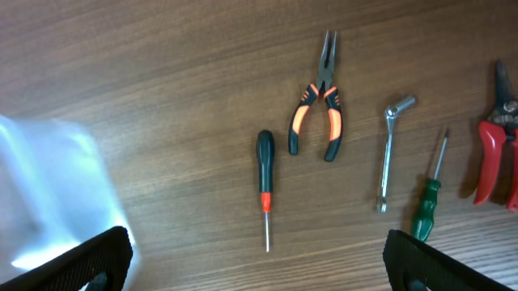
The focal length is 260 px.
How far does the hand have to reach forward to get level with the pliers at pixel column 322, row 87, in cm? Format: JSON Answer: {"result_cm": 26.3}
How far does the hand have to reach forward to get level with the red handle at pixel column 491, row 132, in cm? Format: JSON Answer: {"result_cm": 20.1}
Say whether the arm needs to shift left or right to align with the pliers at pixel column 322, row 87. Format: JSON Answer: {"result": "right"}
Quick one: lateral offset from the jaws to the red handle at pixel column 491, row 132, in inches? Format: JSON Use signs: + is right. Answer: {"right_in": 10.3}
